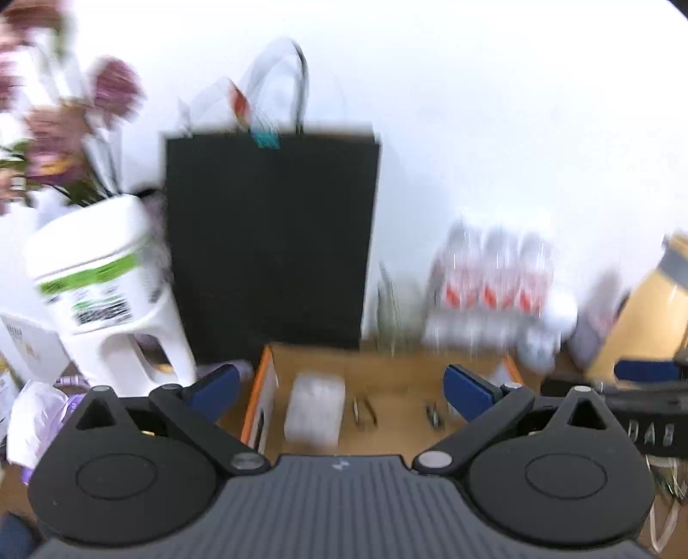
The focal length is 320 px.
Input: Would you say the spot at column 140, row 266 is behind the spot at column 558, row 356, depth-wise, from the camera's view? Yes or no?
Output: no
Input: Estimate the distance between the camera and the spot at column 535, row 165. Tell me briefly.
Output: Close to 14.9 inches.
Input: The spot at column 124, row 267 and the spot at column 403, row 375: which of them is farther from the lens? Tell me briefly.
Output: The spot at column 403, row 375 sits farther back.
Input: what's the real distance the spot at column 535, row 165 to the spot at column 124, row 267
Tell me briefly.
Output: 19.8 inches
Input: So how far away from us is the spot at column 569, row 253 in this picture? Tell me briefly.
Output: 17.6 inches, roughly.
Input: I want to know how far the spot at column 142, row 190 is from the camera. Tell me briefly.
Output: Maybe 15.6 inches.
